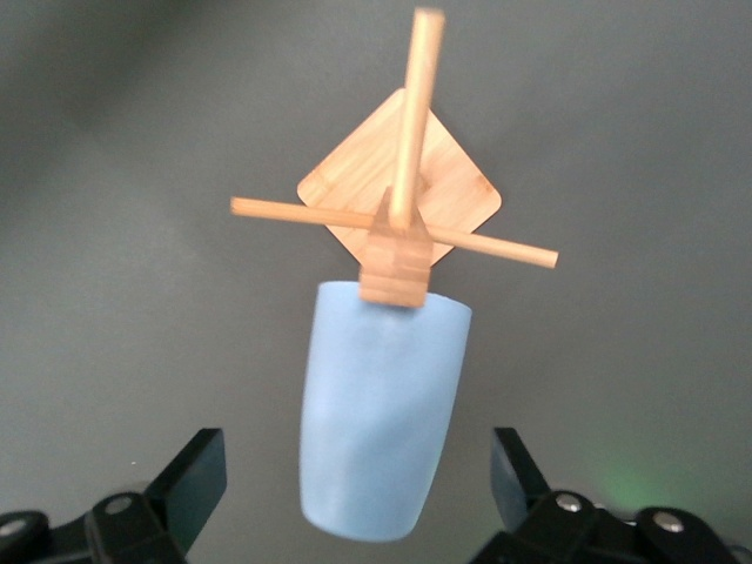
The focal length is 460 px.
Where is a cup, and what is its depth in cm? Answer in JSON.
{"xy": [384, 363], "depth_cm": 18.3}
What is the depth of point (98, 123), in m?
0.489
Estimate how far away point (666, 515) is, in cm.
9.7
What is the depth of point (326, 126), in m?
0.484
